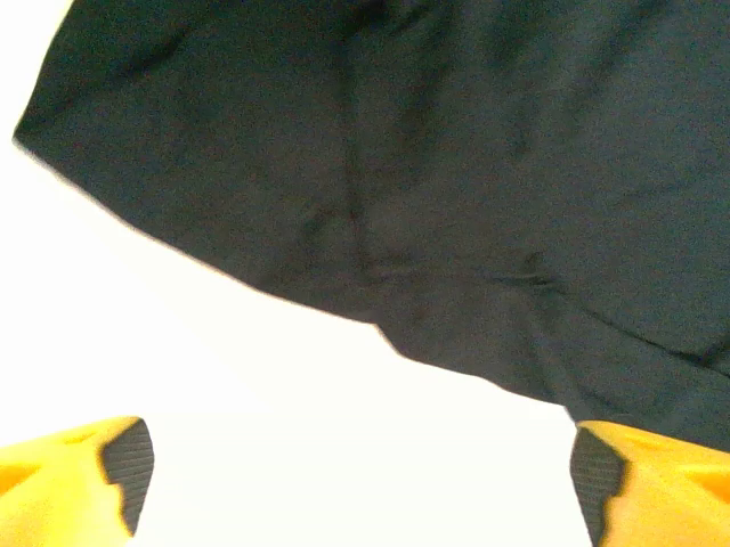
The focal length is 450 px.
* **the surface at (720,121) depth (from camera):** 334 millimeters
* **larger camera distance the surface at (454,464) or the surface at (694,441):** The surface at (694,441)
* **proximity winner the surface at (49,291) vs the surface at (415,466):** The surface at (49,291)
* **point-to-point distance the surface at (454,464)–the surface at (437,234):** 148 millimeters
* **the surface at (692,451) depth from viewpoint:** 75 millimeters
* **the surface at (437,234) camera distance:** 255 millimeters
